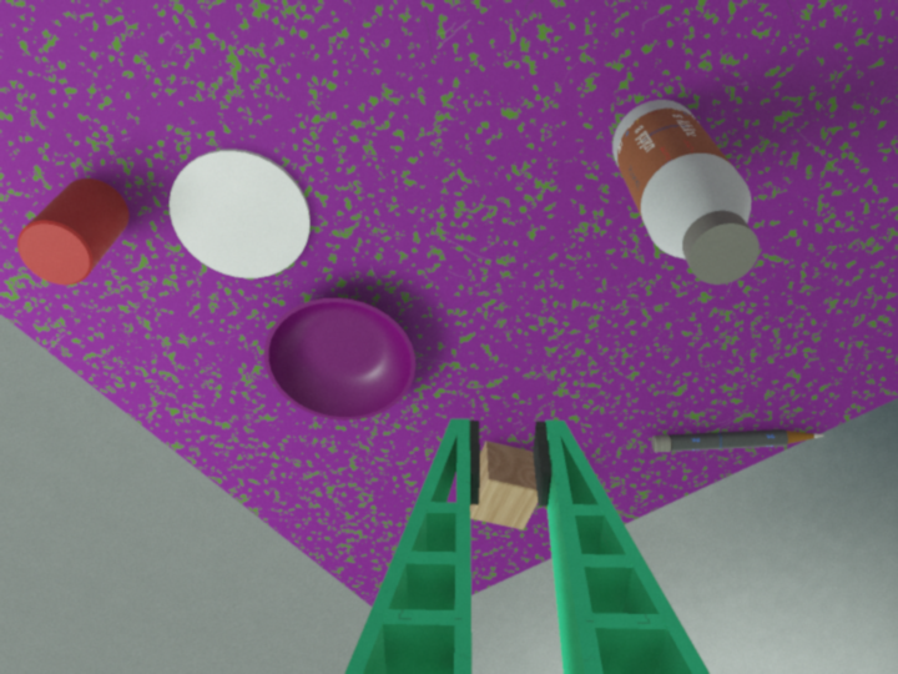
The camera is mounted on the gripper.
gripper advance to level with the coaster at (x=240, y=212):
12 inches
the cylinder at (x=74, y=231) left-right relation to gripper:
Left
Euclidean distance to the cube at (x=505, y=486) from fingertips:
16 inches
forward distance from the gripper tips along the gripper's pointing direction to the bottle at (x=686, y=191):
8 inches
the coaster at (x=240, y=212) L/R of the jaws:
Left
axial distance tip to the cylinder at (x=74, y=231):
10 inches
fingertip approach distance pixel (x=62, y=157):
12 inches
